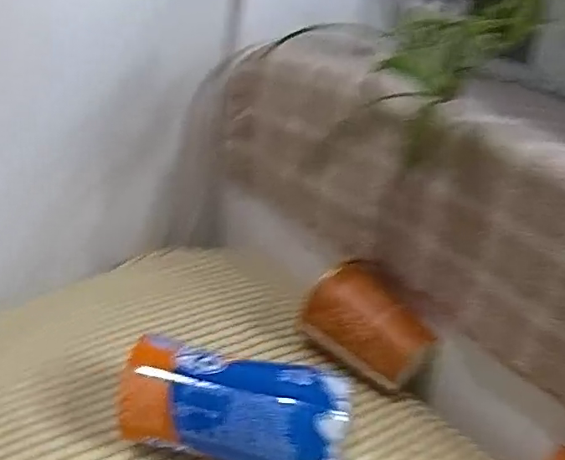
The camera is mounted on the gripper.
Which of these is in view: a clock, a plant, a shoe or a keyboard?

Plant

Quick one: the spot at pixel column 387, row 374 nearer the lens than the spot at pixel column 284, row 95?

Yes

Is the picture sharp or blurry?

Blurry

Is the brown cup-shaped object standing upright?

No, it's tipped over

dist the spot at pixel column 205, row 286 to the blue-and-orange cup seen at column 233, row 410?

Around 21.2 cm

